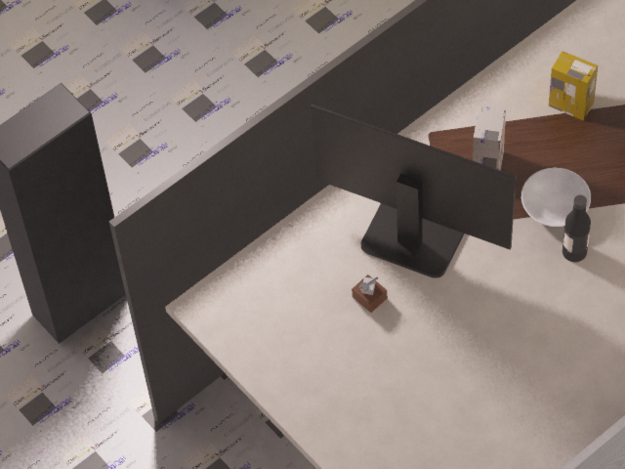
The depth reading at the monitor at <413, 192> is 516 centimeters.
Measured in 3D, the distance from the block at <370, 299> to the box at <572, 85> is 74 centimeters.
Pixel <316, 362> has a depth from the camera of 523 centimeters.
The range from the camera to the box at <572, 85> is 545 centimeters.
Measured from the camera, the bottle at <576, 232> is 522 centimeters away.
